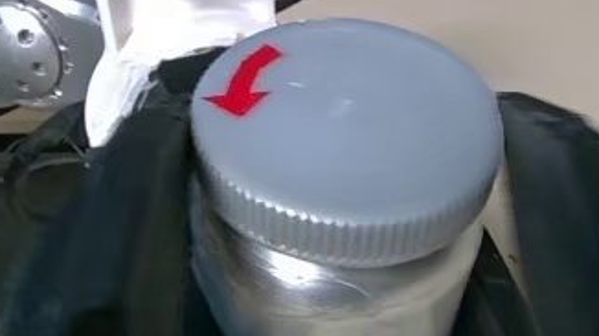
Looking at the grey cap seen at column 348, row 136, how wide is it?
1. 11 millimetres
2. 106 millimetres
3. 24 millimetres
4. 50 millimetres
4
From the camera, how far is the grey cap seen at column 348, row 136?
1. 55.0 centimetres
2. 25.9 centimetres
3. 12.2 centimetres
3
